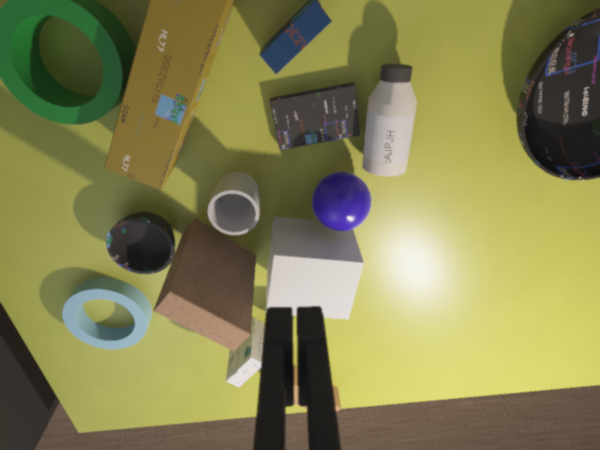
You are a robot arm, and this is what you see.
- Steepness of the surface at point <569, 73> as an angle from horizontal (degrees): 0
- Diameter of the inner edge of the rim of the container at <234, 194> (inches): 1.9
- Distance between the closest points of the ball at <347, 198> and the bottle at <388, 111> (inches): 0.4
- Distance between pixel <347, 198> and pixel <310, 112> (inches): 3.8
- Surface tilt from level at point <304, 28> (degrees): 0
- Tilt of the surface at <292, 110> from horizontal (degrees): 0
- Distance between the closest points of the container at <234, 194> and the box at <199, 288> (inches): 1.4
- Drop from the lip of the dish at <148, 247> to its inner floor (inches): 1.0
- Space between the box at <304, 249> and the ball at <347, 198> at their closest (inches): 0.5
